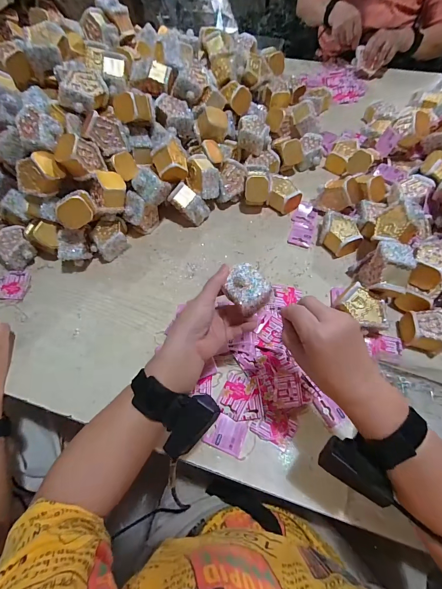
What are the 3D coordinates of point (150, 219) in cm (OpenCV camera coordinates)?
(-14.6, -15.6, 61.5)

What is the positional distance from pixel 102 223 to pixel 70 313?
7.43 inches

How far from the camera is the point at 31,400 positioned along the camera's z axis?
46.9cm

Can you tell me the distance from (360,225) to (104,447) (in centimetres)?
56.1

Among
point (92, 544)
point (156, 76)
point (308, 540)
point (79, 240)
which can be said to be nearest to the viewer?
point (92, 544)

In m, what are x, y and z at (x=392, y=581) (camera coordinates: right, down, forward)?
(0.252, 0.423, 0.437)

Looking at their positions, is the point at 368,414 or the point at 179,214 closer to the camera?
the point at 368,414

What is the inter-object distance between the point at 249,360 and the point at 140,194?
366 millimetres

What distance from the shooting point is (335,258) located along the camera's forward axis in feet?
1.902

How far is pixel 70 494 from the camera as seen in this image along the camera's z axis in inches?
11.39

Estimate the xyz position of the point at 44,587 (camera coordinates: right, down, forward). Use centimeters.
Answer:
(-12.5, 20.8, 21.0)

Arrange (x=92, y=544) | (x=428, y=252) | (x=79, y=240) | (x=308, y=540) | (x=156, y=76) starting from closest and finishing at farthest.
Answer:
(x=92, y=544)
(x=308, y=540)
(x=428, y=252)
(x=79, y=240)
(x=156, y=76)

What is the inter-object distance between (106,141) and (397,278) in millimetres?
558

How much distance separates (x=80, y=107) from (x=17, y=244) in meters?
0.282

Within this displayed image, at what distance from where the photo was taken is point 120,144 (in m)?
0.567

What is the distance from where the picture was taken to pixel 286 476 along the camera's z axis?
0.412m

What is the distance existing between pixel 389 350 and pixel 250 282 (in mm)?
284

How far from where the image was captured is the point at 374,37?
0.831 m

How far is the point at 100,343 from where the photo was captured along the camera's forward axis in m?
0.520

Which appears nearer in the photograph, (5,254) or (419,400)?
(419,400)

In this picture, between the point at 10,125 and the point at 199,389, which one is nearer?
the point at 199,389

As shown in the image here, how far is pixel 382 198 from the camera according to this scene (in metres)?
0.593

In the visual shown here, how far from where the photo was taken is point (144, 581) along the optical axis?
25.3cm
